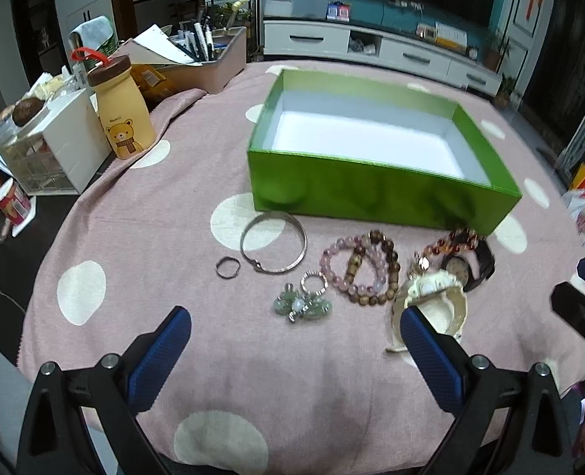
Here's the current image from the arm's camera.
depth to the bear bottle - 244 millimetres.
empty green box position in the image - (382, 191)
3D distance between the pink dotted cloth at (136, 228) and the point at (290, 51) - 1823 millimetres.
